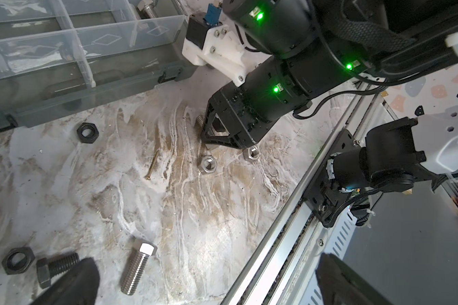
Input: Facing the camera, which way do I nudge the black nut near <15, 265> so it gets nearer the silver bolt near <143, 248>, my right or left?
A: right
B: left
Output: B
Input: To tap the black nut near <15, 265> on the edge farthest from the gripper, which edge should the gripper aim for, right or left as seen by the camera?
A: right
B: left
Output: B
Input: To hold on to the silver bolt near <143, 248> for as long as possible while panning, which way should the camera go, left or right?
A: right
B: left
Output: B
